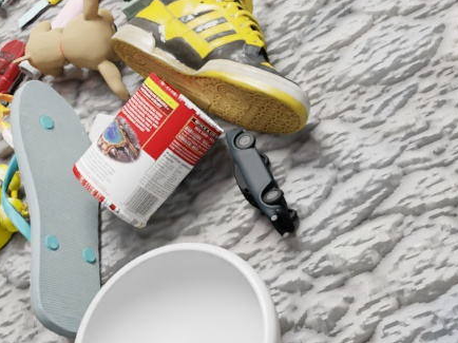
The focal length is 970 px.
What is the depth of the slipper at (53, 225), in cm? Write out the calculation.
Edges: (40, 80), (71, 337)
Actual span parallel to the image plane ≈ 24.8 cm
Span in the image = √((71 − 40)² + (337 − 80)²) = 259 px
Depth = focal length × actual span ÷ span in the image = 970 × 24.8 ÷ 259 = 92.9 cm
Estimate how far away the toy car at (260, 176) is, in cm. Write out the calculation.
Edges: (229, 129), (285, 235)
Actual span parallel to the image plane ≈ 10.6 cm
Span in the image = √((285 − 229)² + (235 − 129)²) = 120 px
Depth = focal length × actual span ÷ span in the image = 970 × 10.6 ÷ 120 = 85.7 cm
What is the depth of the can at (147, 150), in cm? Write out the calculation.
Edges: (186, 97), (98, 201)
Actual span parallel to the image plane ≈ 12.5 cm
Span in the image = √((186 − 98)² + (201 − 97)²) = 136 px
Depth = focal length × actual span ÷ span in the image = 970 × 12.5 ÷ 136 = 89.2 cm
